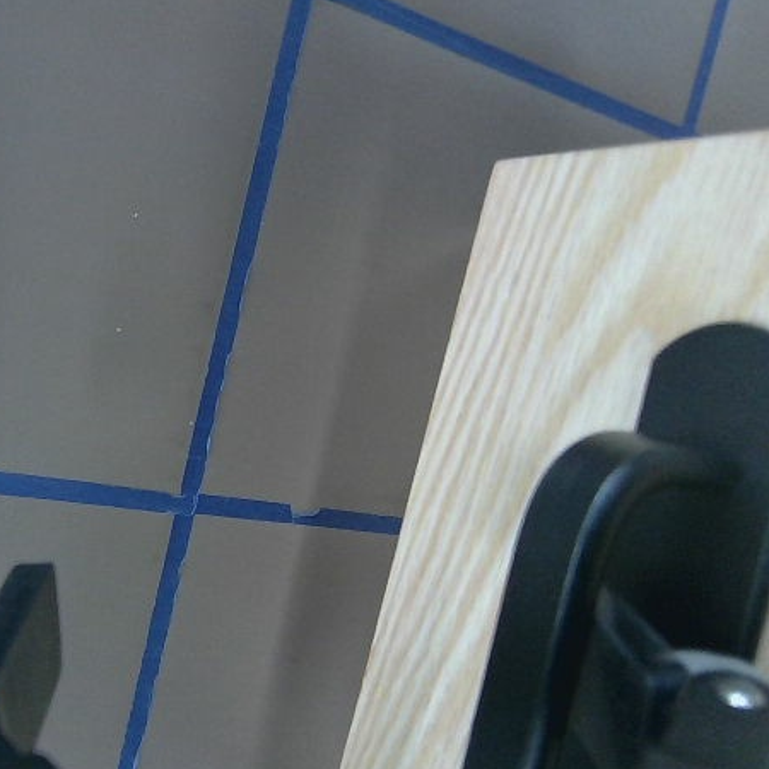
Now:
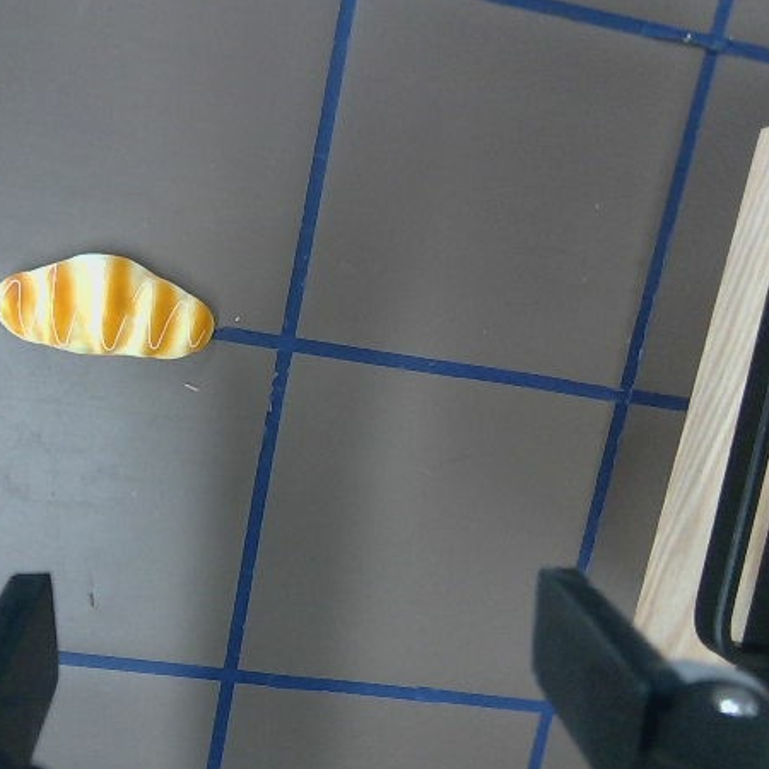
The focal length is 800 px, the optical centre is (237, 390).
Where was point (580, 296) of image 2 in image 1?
[112, 355]
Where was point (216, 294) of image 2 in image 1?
out of view
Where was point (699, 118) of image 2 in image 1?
[290, 93]
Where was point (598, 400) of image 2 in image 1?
[147, 512]
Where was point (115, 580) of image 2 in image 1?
out of view
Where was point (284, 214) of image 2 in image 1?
out of view
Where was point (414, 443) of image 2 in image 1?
out of view
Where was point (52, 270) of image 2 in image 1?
out of view
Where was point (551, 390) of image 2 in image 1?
[70, 500]
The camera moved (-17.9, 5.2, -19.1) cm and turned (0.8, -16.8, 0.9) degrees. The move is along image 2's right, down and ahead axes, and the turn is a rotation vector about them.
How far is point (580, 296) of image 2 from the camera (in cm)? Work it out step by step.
In image 1: (112, 355)
Lens distortion: small
With the camera's turn undone = (112, 355) rotated by (-0.8, 16.8, -0.9) degrees = (348, 366)
Parallax in x = 348 - 580 = -232 px
Pixels from centre = 348 - 237 = 111 px
Depth = (focal length · move right - pixels from centre · move ahead) / parallax = (800 · (-17.9) - 111 · (-19.1)) / (-232) = (-14320 - (-2120.1)) / (-232) = -12199.9 / (-232) = 52.6 cm
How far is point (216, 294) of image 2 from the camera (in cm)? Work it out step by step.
In image 1: out of view, so can't triangulate
Estimated depth ≈ 50.6 cm
